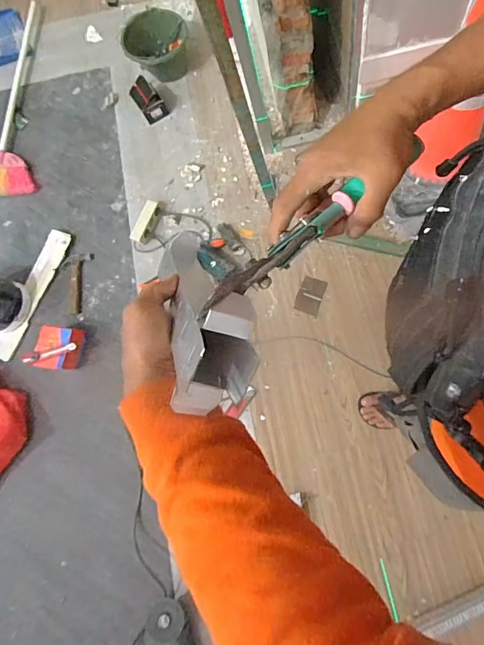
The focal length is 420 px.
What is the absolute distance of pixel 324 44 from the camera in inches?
51.63

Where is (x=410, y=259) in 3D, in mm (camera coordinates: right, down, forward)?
(136, -52, 315)

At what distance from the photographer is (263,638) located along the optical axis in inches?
9.79

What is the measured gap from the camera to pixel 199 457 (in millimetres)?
308

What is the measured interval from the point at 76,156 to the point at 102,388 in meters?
0.871

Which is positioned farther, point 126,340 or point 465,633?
point 465,633

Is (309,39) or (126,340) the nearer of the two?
(126,340)

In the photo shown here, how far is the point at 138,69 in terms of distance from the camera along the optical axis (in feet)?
5.177

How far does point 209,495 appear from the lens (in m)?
0.295

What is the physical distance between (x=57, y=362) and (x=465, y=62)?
1.405m

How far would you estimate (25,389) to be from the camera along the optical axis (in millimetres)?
1551

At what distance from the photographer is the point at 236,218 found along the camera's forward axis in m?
1.505

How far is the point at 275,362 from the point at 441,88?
1.176m

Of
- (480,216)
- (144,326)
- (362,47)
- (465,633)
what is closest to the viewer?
(480,216)

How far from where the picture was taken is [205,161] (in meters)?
1.525

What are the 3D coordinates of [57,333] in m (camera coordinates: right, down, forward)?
(-0.560, 0.011, 1.455)

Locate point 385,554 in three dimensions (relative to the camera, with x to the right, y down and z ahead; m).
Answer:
(0.420, 0.641, 1.266)

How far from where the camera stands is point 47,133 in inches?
64.54

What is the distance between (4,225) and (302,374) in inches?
47.10

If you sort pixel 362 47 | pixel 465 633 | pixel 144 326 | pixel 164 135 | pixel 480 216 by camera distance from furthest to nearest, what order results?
pixel 164 135, pixel 465 633, pixel 362 47, pixel 144 326, pixel 480 216

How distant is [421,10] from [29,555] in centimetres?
195.2

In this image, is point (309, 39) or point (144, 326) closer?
point (144, 326)

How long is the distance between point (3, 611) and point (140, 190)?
53.31 inches
